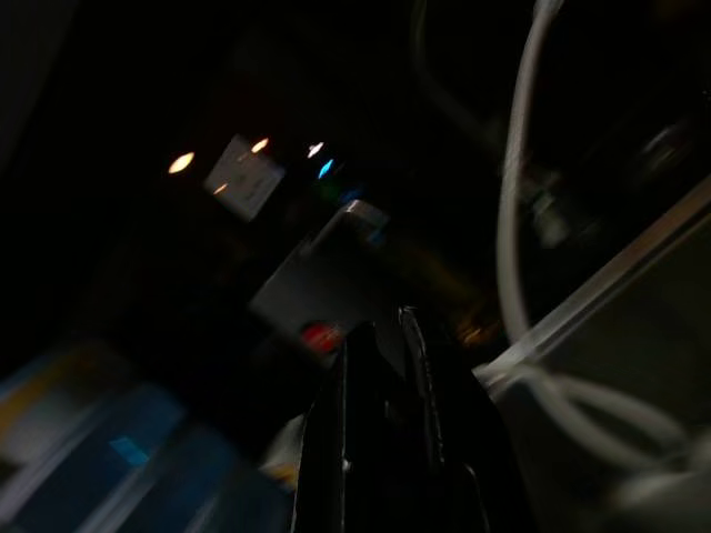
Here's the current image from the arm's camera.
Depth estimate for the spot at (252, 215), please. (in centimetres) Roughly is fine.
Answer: roughly 67 cm
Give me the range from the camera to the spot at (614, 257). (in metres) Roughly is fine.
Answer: roughly 0.41 m
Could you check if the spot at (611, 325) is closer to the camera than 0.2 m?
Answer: no
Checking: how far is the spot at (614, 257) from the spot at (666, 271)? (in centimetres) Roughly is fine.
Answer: roughly 5 cm
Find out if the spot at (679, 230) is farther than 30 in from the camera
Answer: no
